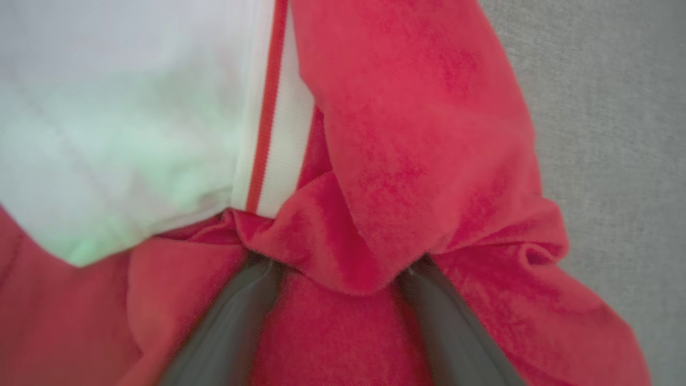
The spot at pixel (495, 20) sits 103 mm from the camera.
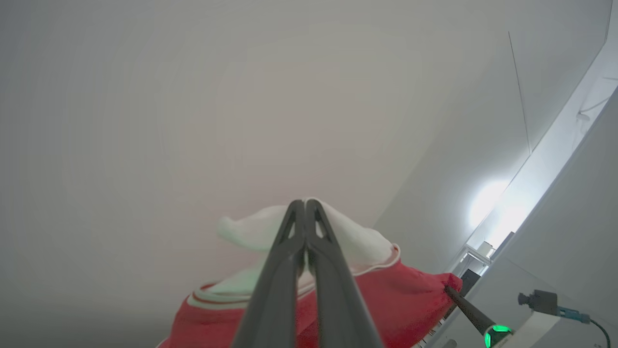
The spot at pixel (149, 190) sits 308 mm from the camera.
